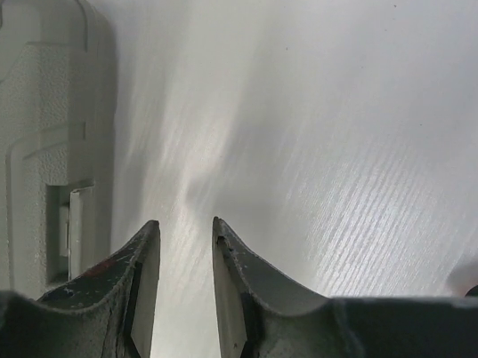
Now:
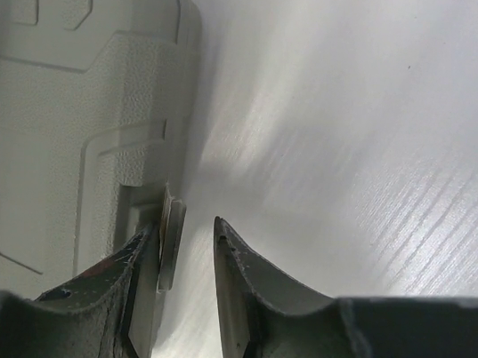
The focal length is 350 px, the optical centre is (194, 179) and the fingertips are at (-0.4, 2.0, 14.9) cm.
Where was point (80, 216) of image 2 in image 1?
[11, 220]
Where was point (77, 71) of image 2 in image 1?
out of view
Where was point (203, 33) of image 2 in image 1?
[111, 40]
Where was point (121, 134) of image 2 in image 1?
[42, 137]
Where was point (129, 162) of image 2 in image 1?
[53, 162]
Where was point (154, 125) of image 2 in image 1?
[73, 127]
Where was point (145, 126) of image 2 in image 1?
[64, 128]
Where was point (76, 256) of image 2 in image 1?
[11, 260]
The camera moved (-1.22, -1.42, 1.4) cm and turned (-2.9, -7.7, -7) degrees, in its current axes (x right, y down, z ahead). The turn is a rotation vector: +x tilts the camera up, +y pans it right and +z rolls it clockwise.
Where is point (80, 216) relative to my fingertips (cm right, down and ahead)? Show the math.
In image 1: (11, 220)
Lens distortion: small
Without the rotation = (11, 220) rotated by (2.9, 7.7, 7) degrees = (65, 182)
Disparity in y = 182 − 216 = -34 px
Pixels from centre = 182 − 179 = 3 px
Depth = (focal length × move down − pixels from centre × move ahead) / disparity = (350 × (-1.42) − 3 × 1.4) / (-34) = (-497 − 4.2) / (-34) = -501.2 / (-34) = 14.7 cm
Right of the camera = (x − centre x) × depth / focal length = (80 − 194) × 14.7 / 350 = -4.8 cm
Down from the camera = (y − centre y) × depth / focal length = (216 − 179) × 14.7 / 350 = 1.6 cm
Offset = (right, down, depth) − fingertips = (-4.8, 1.6, 14.7) − (-0.4, 2.0, 14.9) = (-4.4, -0.4, -0.2) cm
Between the fingers? maybe
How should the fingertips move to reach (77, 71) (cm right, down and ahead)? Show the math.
In image 1: out of view, so can't triangulate
Depth by eye ≈ 13.0 cm
Right of the camera = (x − centre x) × depth / focal length = (77 − 194) × 13.0 / 350 = -4.3 cm
Down from the camera = (y − centre y) × depth / focal length = (71 − 179) × 13.0 / 350 = -4.0 cm
Offset = (right, down, depth) − fingertips = (-4.3, -4.0, 13.0) − (-0.4, 2.0, 14.9) = (-3.9, -6.0, -1.9) cm
Between the fingers? no
